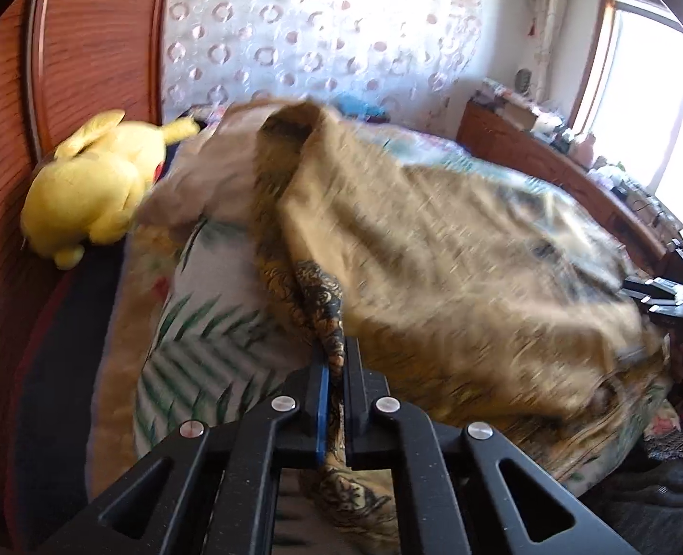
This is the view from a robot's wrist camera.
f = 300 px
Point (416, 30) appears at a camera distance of 1.4 metres.
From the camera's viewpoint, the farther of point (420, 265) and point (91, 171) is point (91, 171).
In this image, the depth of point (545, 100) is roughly 1.5 metres.
